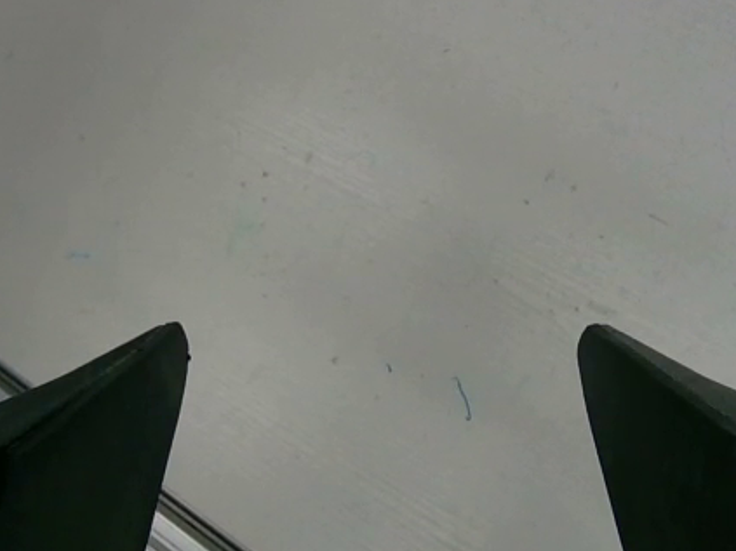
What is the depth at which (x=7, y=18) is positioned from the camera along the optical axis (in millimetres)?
488

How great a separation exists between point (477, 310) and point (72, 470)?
0.975 ft

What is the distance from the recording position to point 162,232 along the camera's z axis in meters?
0.429

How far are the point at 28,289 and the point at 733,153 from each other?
0.431 metres

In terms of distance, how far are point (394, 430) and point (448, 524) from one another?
0.184 ft

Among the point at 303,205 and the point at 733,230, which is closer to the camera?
the point at 733,230

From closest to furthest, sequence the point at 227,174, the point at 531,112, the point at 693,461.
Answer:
the point at 693,461 < the point at 531,112 < the point at 227,174

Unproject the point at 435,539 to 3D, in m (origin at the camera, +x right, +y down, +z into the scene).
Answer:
(0.036, 0.139, 0.362)

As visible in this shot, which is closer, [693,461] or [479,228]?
[693,461]

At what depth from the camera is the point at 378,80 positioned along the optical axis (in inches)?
16.36

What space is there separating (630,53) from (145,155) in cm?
30.4

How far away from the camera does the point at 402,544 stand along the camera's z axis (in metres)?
0.365

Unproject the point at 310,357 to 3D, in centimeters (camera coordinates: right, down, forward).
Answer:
(-3.3, 4.7, 39.4)

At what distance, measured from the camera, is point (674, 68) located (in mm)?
378

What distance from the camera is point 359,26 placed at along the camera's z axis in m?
0.426

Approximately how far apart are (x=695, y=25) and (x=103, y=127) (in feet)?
1.219

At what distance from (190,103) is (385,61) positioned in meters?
0.129

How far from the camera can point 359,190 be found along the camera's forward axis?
15.94 inches

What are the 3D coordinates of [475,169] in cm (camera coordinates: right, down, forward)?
(6.2, -6.1, 39.2)

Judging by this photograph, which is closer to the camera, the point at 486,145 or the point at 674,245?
the point at 674,245

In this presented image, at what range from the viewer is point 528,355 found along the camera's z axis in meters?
0.367

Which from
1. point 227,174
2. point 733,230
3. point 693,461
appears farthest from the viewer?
point 227,174

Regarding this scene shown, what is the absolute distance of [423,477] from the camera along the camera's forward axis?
0.369 metres
